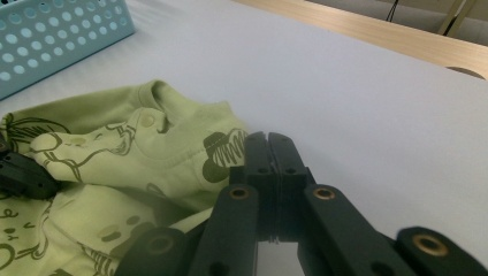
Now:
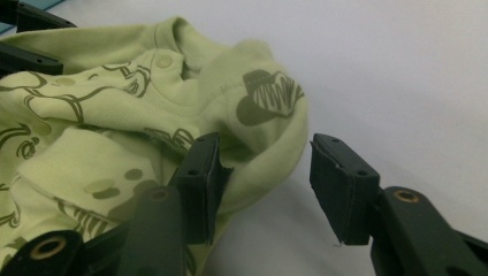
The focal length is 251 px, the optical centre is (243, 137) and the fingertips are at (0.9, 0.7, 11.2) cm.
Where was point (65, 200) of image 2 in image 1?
[83, 244]
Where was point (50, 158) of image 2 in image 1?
[75, 211]
